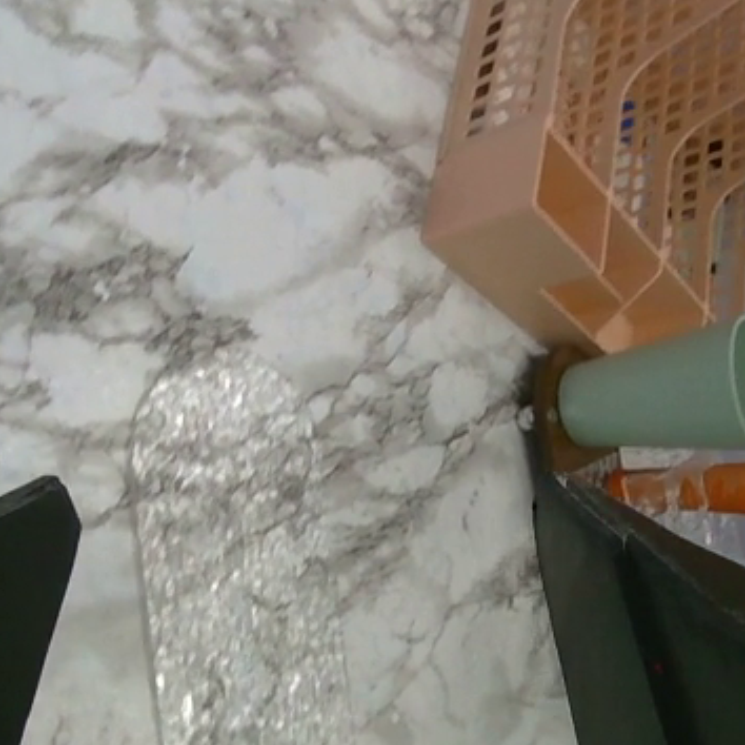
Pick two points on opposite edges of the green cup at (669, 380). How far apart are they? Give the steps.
True size: about 7.0 cm
Opposite edges: (669, 339), (669, 447)
Apparent size = 447 - 339 = 108 px
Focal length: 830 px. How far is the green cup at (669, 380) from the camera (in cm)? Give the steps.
Distance from the camera = focal length * true size / apparent size = 830 * 7.0 / 108 = 53.8 cm
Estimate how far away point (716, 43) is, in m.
0.663
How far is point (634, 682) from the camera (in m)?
0.101
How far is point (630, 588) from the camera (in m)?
0.102
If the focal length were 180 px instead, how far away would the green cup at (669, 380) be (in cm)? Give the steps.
Distance from the camera = focal length * true size / apparent size = 180 * 7.0 / 108 = 11.7 cm
